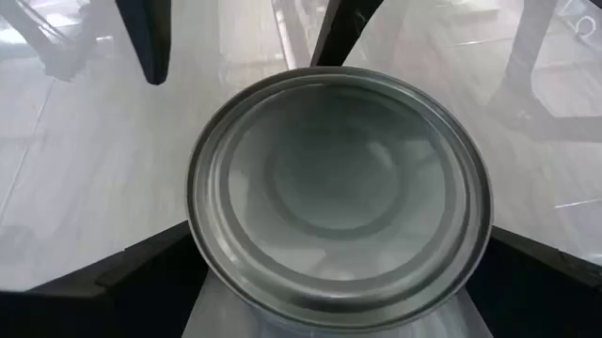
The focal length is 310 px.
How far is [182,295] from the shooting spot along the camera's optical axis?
0.08m

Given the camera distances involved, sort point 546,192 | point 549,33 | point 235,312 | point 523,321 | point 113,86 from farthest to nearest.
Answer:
point 549,33
point 113,86
point 546,192
point 235,312
point 523,321

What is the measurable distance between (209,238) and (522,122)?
0.497ft

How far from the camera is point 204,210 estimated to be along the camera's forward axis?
75mm

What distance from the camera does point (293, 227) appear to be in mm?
76

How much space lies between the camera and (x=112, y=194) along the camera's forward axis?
0.12 meters

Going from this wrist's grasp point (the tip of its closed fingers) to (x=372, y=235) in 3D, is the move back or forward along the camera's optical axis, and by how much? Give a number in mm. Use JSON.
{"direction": "back", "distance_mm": 35}

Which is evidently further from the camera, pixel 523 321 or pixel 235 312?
pixel 235 312

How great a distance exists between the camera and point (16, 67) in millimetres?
163

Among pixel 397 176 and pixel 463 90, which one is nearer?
pixel 397 176

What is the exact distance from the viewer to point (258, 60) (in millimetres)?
169

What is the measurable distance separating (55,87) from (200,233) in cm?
14.4

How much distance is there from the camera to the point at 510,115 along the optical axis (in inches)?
5.79

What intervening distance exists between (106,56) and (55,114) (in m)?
0.04

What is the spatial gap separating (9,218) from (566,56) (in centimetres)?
28.0

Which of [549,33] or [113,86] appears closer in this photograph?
[113,86]

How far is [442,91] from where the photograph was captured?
155mm

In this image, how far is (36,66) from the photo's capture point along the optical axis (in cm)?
16.4

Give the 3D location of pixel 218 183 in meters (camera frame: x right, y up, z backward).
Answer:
(-0.022, -0.003, -0.080)

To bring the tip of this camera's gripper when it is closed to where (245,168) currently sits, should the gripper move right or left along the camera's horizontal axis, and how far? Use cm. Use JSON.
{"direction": "left", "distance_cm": 2.6}

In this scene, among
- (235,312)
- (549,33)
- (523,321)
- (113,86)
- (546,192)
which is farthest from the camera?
(549,33)

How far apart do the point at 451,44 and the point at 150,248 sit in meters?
0.18

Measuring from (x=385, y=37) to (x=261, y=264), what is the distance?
0.16 m

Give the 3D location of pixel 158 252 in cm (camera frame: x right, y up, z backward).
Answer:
(-3.5, -1.9, -7.3)

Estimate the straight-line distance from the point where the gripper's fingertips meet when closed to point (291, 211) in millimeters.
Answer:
35

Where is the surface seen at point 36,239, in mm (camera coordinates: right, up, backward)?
(-99, -25, -111)

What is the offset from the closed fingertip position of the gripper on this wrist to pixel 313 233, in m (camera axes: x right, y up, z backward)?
(-0.008, 0.004, 0.034)
